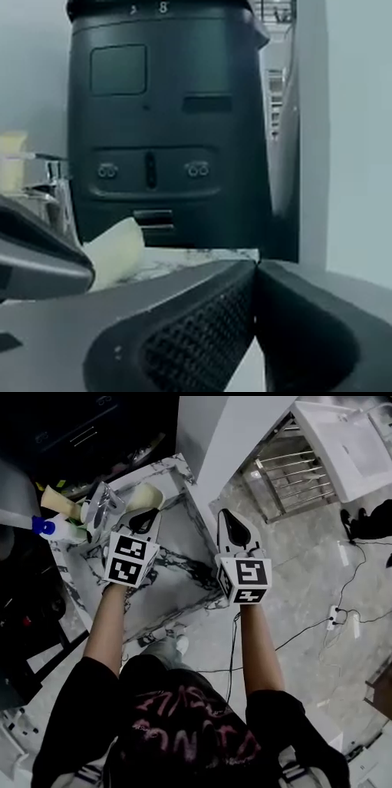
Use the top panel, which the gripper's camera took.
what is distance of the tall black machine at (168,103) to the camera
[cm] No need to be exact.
62 cm

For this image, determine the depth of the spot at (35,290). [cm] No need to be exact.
17 cm

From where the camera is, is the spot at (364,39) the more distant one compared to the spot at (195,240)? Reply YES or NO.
NO

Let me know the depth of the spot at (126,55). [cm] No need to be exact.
60 cm

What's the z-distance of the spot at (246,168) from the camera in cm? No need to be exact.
67 cm

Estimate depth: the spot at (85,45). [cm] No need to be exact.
63 cm

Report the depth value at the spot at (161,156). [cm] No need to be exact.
66 cm

